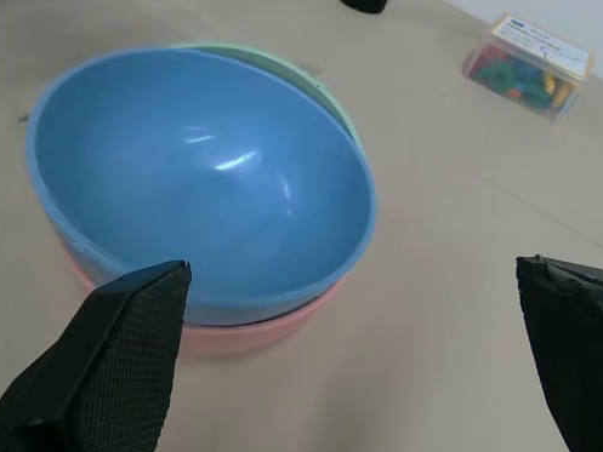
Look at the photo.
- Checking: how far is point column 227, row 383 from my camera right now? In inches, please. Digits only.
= 8.6
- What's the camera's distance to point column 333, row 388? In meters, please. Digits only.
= 0.230
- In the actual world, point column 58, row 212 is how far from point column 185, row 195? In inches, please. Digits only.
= 3.9
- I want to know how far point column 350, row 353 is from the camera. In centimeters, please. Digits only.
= 24.4
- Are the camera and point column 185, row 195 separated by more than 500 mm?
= No.
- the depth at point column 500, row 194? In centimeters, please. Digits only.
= 38.3
